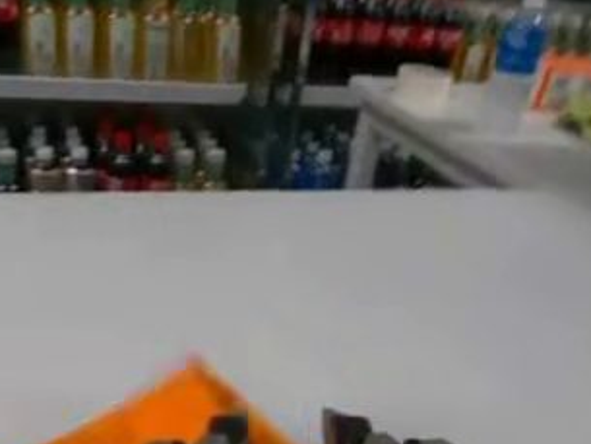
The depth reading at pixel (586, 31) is 1.70 m.
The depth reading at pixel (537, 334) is 0.48 m.
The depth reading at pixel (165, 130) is 1.43 m.
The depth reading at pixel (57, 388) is 0.34 m.
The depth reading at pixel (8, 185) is 1.22 m.
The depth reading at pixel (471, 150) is 0.94 m.
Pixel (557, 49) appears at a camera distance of 1.67 m.
